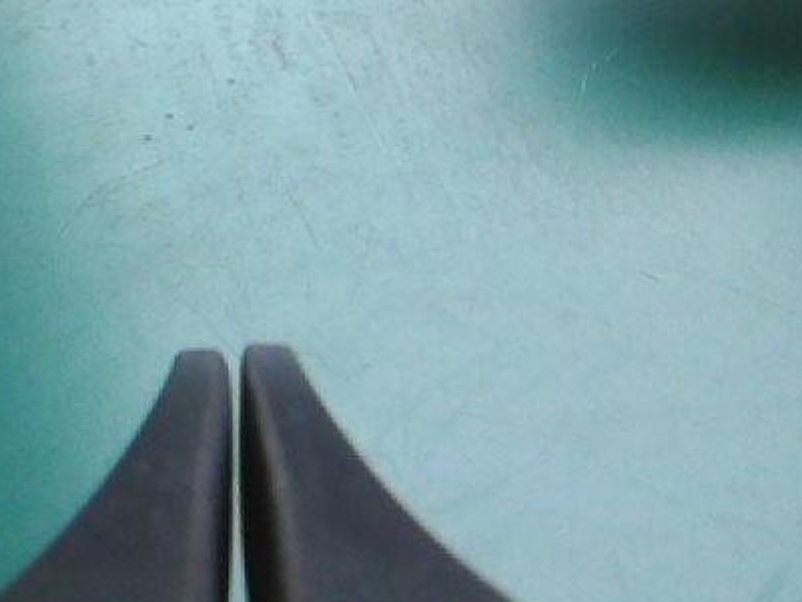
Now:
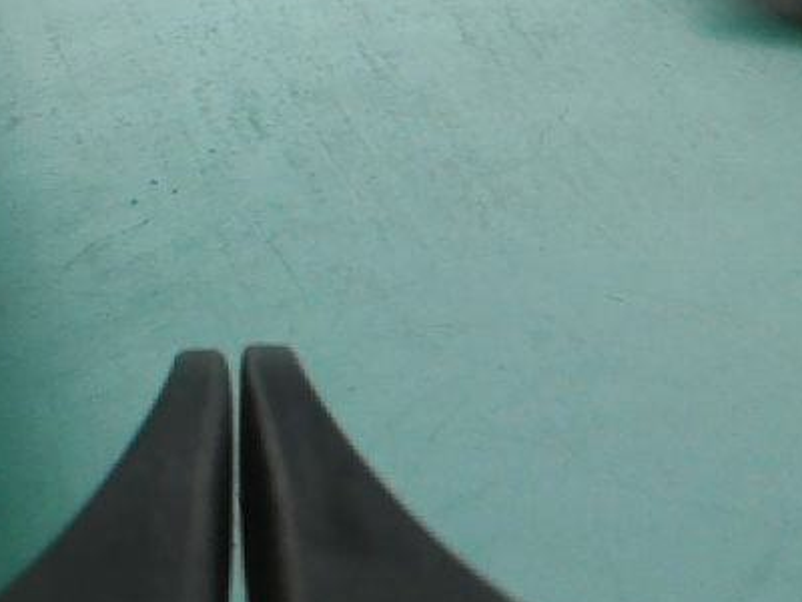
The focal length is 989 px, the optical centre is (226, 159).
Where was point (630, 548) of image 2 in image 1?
[640, 556]
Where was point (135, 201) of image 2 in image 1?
[149, 137]
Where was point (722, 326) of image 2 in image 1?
[757, 313]
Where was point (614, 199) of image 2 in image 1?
[657, 159]
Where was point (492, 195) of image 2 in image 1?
[527, 148]
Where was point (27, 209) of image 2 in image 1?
[35, 141]
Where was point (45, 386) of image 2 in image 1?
[53, 346]
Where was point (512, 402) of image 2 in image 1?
[532, 389]
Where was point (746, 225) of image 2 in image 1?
[794, 197]
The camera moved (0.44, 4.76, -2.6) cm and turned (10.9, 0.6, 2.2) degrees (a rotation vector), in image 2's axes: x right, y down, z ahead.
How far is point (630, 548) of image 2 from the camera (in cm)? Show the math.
Same point in image 1: (640, 556)
Lens distortion: small
With the camera's turn undone = (640, 556) rotated by (-10.9, -0.6, -2.2) degrees = (689, 775)
Parallax in y = 775 − 548 = 227 px
Pixels from centre = 775 − 159 = 616 px
Depth = (focal length × move down − pixels from centre × move ahead) ÷ parallax = (989 × 4.76 − 616 × (-2.6)) ÷ 227 = (4707.64 − (-1601.6)) ÷ 227 = 6309.24 ÷ 227 = 27.8 cm
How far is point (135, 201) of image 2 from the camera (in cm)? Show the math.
Same point in image 1: (149, 137)
Lens distortion: small
With the camera's turn undone = (149, 137) rotated by (-10.9, -0.6, -2.2) degrees = (140, 330)
Parallax in y = 330 − 201 = 129 px
Pixels from centre = 330 − 159 = 171 px
Depth = (focal length × move down − pixels from centre × move ahead) ÷ parallax = (989 × 4.76 − 171 × (-2.6)) ÷ 129 = (4707.64 − (-444.6)) ÷ 129 = 5152.24 ÷ 129 = 39.9 cm
